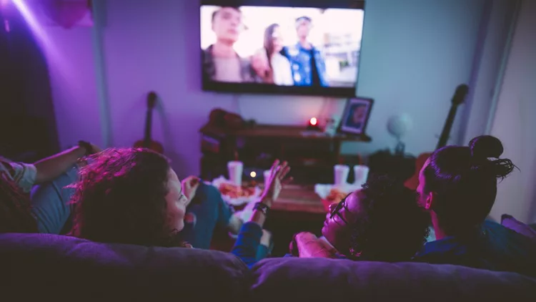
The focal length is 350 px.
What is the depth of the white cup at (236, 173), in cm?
227.5
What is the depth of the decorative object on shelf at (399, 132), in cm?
314.8
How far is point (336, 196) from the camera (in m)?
2.080
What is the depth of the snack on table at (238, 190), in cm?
216.6
